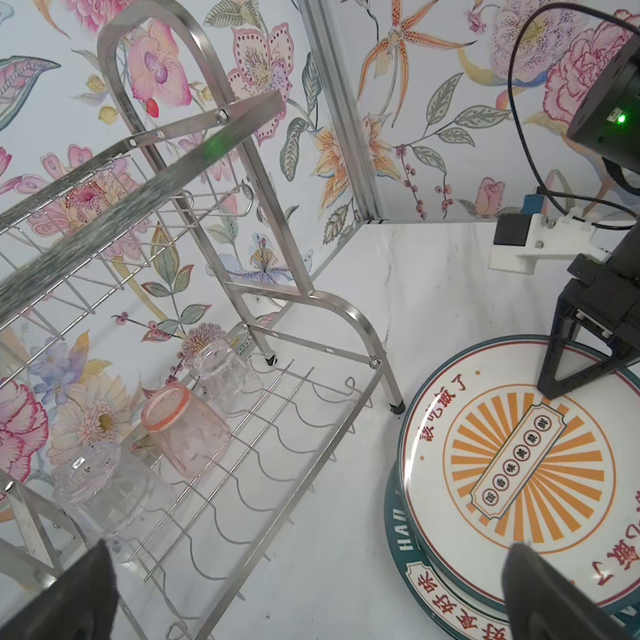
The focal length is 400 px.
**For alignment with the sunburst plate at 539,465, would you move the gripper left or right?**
right

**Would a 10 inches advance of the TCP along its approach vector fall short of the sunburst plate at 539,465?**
no

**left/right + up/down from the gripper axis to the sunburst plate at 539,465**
7.2 inches right and 5.2 inches down

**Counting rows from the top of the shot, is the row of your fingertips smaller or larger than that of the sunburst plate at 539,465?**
larger

